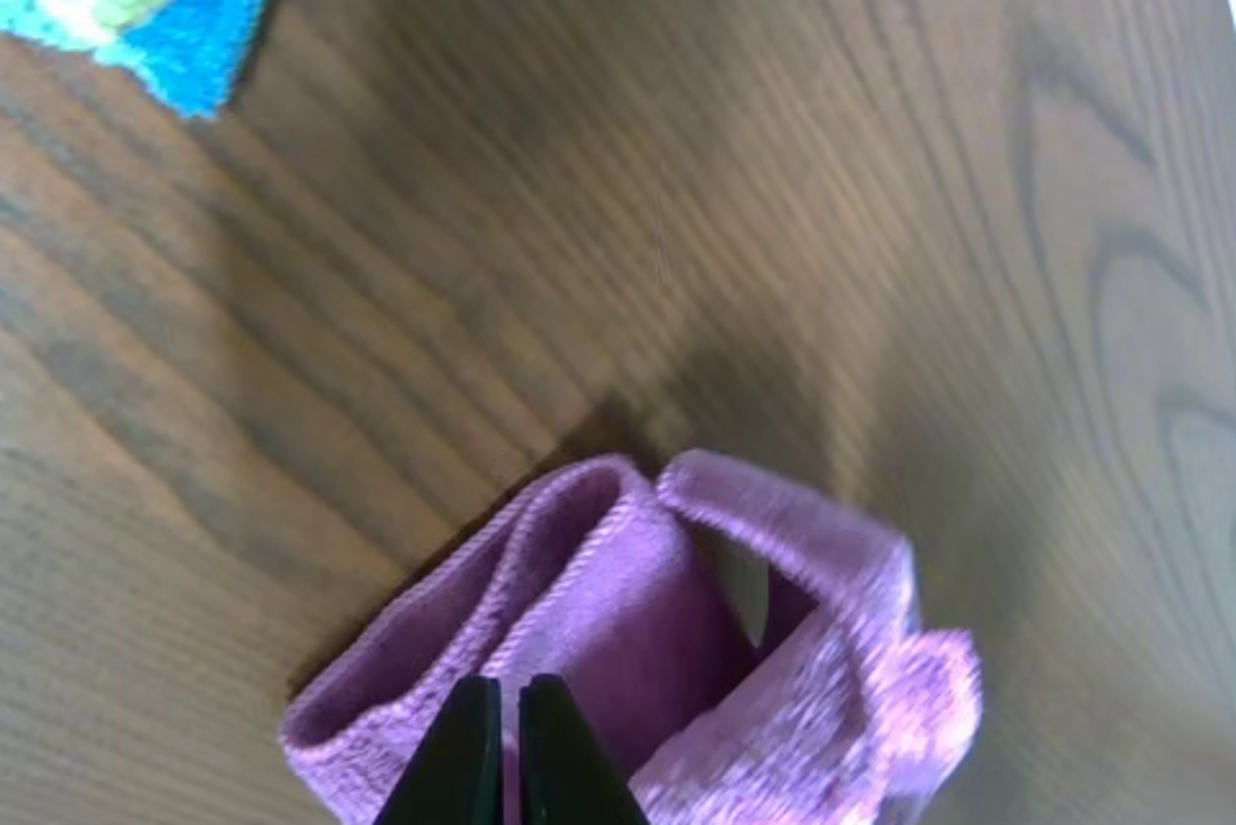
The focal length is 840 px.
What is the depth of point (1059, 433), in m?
0.330
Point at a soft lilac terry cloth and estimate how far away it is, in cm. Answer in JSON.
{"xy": [790, 741], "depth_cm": 15.0}
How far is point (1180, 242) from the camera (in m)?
0.341
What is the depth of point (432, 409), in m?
0.190
